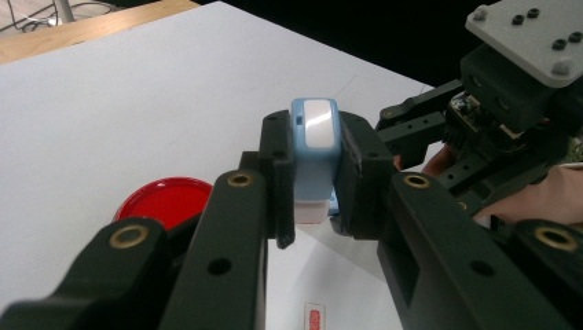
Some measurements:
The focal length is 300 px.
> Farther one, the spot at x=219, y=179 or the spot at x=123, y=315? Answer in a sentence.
The spot at x=219, y=179 is further.
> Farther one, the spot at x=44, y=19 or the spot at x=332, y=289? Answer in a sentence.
The spot at x=44, y=19 is further.
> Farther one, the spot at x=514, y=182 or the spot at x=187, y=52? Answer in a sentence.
The spot at x=187, y=52 is further.
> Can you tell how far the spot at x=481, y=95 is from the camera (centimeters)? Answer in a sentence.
It's about 15.6 centimeters away.
